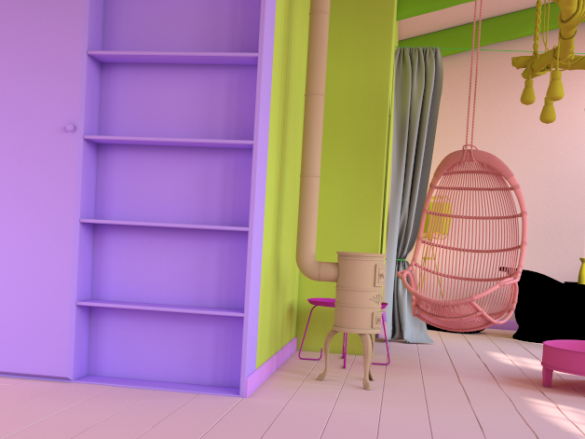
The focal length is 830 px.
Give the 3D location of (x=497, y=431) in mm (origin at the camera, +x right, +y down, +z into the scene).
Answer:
(1008, 1039, 4050)

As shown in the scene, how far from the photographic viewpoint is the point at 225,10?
4802 mm

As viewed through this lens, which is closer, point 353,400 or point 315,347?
point 353,400

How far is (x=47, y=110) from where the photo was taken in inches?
183

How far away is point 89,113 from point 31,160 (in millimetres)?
430

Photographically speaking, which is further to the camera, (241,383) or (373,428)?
(241,383)

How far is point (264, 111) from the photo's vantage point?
15.2 ft

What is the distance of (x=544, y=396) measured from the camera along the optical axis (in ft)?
16.9

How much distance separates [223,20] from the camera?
480cm

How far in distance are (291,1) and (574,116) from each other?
5.25m

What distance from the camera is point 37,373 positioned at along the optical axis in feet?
15.1

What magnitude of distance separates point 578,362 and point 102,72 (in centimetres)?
342

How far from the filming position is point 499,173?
6082 mm

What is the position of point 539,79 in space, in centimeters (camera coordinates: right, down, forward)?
(279, -157, 967)

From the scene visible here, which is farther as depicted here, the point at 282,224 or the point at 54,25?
the point at 282,224

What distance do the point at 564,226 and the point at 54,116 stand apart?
6.65 metres

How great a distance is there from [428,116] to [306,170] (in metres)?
3.10

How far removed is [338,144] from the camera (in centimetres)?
666

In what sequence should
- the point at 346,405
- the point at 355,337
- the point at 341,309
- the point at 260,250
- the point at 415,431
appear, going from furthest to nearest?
1. the point at 355,337
2. the point at 341,309
3. the point at 260,250
4. the point at 346,405
5. the point at 415,431

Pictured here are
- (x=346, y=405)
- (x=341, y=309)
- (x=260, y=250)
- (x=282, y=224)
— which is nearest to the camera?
(x=346, y=405)

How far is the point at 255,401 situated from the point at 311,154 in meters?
1.64

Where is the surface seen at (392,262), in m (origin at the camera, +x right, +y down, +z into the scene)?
(0.93, 0.40, 7.76)

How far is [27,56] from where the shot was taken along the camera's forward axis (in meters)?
4.68
